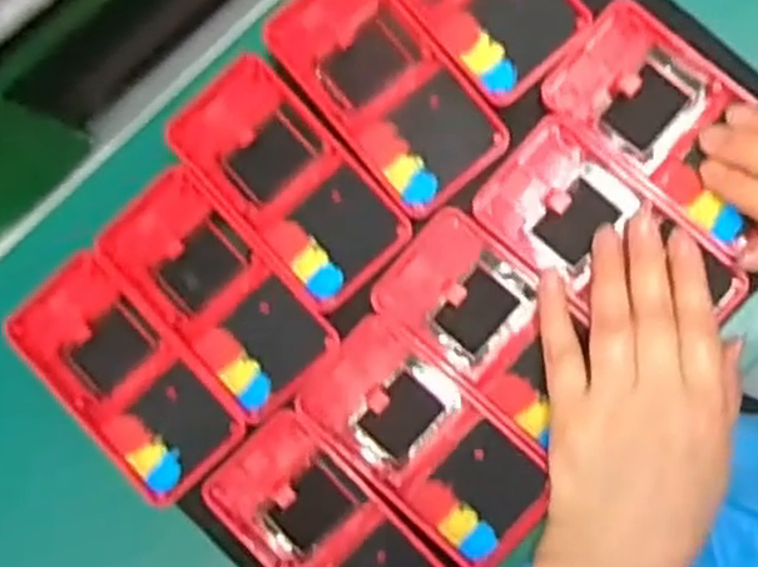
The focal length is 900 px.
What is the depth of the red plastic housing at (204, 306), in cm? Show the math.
Edges: (138, 198), (300, 382)
Real size ≈ 12.0 cm
Size in pixels = √((300 − 138)² + (382 − 198)²) = 245 px
Distance = focal length × real size / size in pixels = 900 × 12.0 / 245 = 44.1 cm
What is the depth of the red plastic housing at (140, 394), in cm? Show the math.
Edges: (44, 282), (209, 471)
Real size ≈ 12.3 cm
Size in pixels = √((209 − 44)² + (471 − 282)²) = 251 px
Distance = focal length × real size / size in pixels = 900 × 12.3 / 251 = 44.1 cm
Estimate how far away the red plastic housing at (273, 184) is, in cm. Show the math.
Edges: (205, 88), (375, 273)
Real size ≈ 12.2 cm
Size in pixels = √((375 − 205)² + (273 − 88)²) = 251 px
Distance = focal length × real size / size in pixels = 900 × 12.2 / 251 = 43.7 cm
